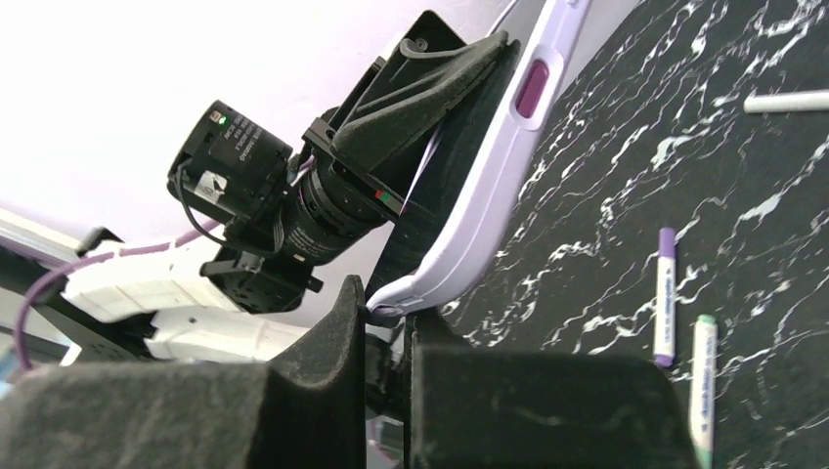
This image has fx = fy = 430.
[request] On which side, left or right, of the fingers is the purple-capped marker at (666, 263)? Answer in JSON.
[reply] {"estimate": "right"}
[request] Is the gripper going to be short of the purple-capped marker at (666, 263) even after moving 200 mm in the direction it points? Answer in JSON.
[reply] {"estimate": false}
